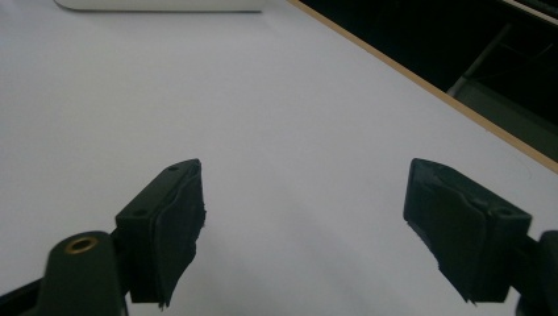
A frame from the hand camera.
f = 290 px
The camera is separated from pixel <90, 73> by 0.22 meters.
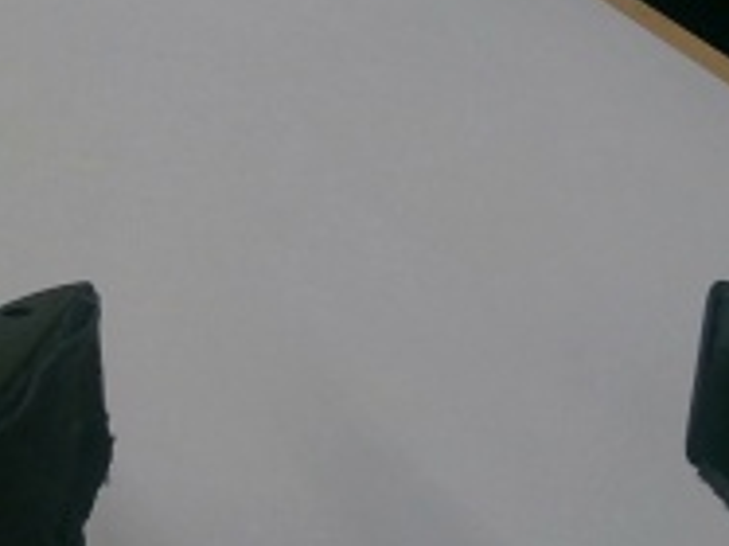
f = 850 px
The camera is separated from pixel <21, 103> by 0.24 meters.
